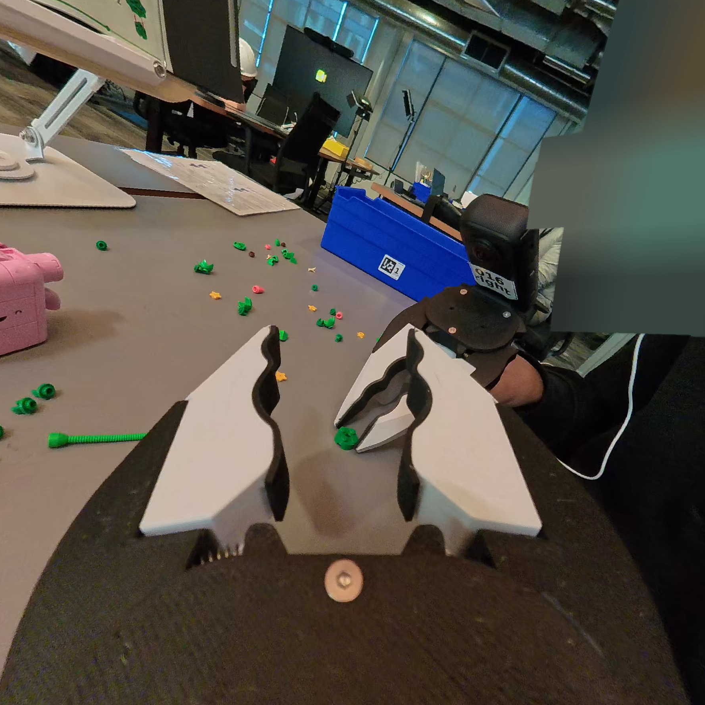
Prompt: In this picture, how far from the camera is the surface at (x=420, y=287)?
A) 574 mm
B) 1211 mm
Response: A

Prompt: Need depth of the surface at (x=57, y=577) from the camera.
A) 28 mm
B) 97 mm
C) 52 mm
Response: C

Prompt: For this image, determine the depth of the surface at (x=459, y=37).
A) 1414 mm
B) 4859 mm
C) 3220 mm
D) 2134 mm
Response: B

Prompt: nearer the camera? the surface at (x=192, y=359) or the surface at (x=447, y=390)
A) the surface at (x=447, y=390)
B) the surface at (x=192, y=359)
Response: A

